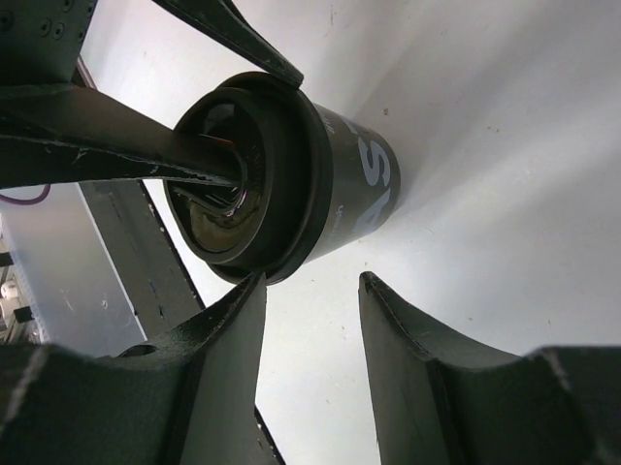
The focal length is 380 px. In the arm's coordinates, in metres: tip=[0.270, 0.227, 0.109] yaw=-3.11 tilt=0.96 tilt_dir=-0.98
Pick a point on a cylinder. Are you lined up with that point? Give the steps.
Cylinder: at (320, 174)
Spot straight below the gripper: (409, 246)
Offset right in the image: about 0.007 m (as if seen from straight overhead; perspective puts the point's pixel left of the landing spot)
Offset up in the image: about 0.040 m
Image right, in the arm's axes = (cos(yaw), sin(yaw)) = (cos(-3.11), sin(-3.11)) = (-1.000, -0.032)
Image up, in the arm's axes = (-sin(yaw), cos(yaw)) = (0.032, -1.000)
Move = offset right * image right + offset up * image up = 0.007 * (-1.000, -0.032) + 0.040 * (0.032, -1.000) = (-0.006, -0.040) m
Goal = tip + move = (0.270, 0.227) + (-0.006, -0.040) = (0.264, 0.187) m
Distance to move = sqrt((-0.006)^2 + (-0.040)^2) = 0.040 m
Lined up (within 0.02 m)? 0.040 >= 0.02, so no
